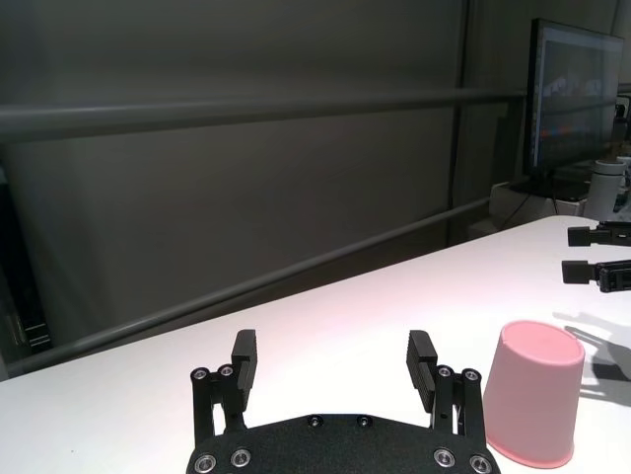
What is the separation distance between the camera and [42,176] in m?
0.688

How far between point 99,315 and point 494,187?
46.95 inches

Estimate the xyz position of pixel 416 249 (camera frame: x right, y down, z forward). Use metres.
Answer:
(0.380, 0.047, 1.405)

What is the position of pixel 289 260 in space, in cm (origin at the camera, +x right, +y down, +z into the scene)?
(-6.4, 6.6, 108.5)

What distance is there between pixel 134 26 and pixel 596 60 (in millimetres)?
1262

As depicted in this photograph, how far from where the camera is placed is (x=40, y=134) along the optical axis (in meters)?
0.491

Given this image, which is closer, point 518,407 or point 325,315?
point 518,407

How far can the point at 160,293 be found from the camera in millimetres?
872

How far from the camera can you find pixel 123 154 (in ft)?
2.454

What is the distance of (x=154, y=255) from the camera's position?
83.9 cm

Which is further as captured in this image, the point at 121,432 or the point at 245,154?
the point at 245,154

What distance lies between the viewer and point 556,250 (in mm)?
618

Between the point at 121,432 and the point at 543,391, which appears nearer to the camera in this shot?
the point at 543,391

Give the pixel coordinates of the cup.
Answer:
(532, 390)

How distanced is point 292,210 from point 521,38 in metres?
1.238

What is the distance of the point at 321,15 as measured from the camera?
0.949 m

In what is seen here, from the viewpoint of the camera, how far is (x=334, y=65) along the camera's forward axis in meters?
1.015

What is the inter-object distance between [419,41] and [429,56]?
6.7 cm

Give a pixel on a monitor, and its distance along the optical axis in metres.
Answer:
(577, 99), 1.093 metres
